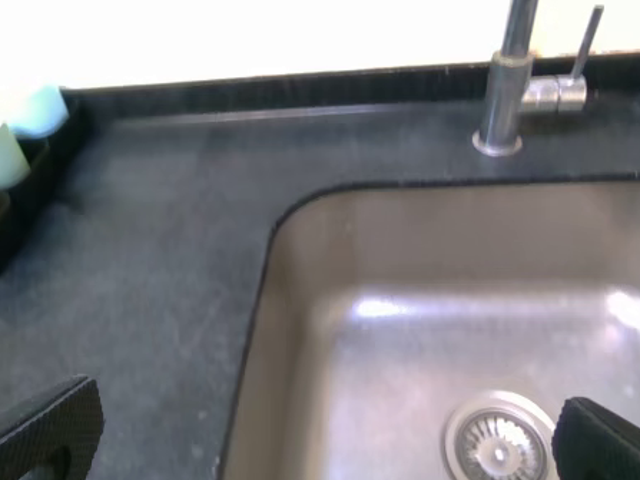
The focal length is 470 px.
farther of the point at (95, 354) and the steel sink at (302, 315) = steel sink at (302, 315)
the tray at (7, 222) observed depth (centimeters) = 41.5
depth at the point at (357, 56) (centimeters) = 48.6
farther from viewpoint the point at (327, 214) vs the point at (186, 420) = point at (327, 214)
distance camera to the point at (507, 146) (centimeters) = 43.1
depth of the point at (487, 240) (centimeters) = 44.2
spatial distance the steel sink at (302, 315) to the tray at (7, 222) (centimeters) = 27.4
